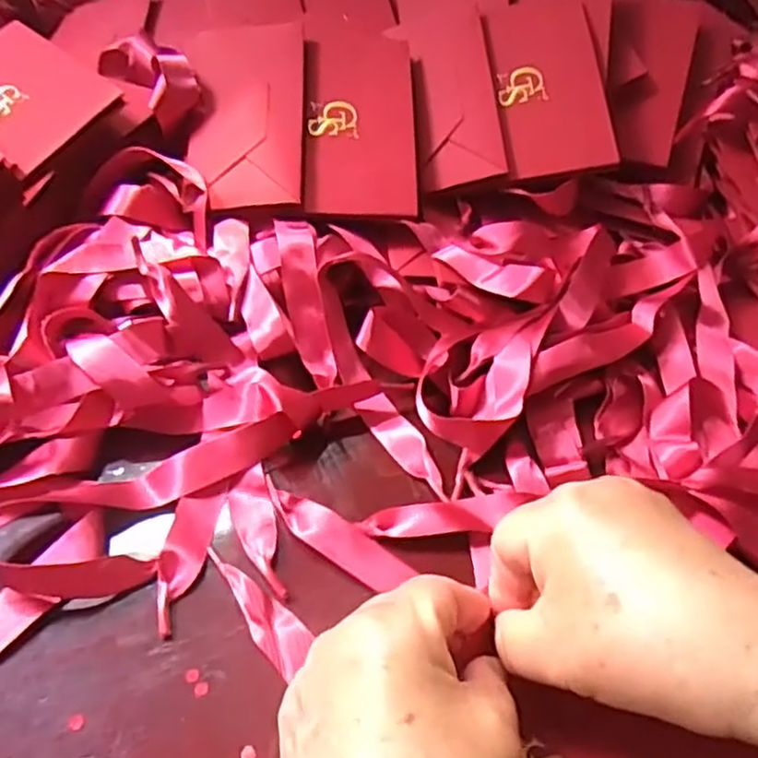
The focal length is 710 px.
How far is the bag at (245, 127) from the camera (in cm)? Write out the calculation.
Edges: (248, 26), (246, 207)
Physical span ≈ 11.2 cm
Apparent span = √((248 - 246)² + (207 - 26)²) = 181 px
Distance = focal length · physical span / apparent span = 710 · 11.2 / 181 = 43.9 cm
